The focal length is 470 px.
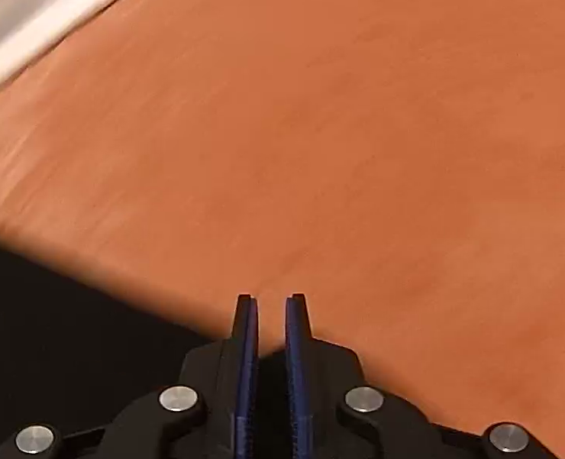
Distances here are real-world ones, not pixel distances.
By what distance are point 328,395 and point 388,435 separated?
0.065 feet

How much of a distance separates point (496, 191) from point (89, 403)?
0.211 metres

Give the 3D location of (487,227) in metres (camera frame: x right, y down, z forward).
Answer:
(0.093, 0.001, 0.201)

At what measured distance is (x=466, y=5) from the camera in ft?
1.020

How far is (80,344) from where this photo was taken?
0.208 metres

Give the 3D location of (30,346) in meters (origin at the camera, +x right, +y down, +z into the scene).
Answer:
(-0.125, 0.061, 0.209)

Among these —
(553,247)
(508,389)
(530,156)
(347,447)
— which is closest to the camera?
(347,447)

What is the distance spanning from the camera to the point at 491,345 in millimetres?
170

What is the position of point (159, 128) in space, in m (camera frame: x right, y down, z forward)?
(-0.080, -0.065, 0.298)

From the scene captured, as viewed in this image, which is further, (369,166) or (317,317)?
(369,166)

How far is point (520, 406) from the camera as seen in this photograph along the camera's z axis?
152 mm

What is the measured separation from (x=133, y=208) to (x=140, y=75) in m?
0.143

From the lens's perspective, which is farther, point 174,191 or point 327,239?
point 174,191

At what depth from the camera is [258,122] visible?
0.279 metres

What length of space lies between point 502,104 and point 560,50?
0.258 feet

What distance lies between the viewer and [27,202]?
0.288 metres

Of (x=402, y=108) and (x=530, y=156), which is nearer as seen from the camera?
(x=530, y=156)

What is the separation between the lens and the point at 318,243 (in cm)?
21.8

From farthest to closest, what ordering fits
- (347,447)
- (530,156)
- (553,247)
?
(530,156) → (553,247) → (347,447)

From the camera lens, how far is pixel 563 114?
229 mm

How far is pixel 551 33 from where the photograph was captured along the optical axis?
27.2 centimetres

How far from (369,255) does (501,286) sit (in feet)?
0.196

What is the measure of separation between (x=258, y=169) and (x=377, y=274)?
0.092 meters
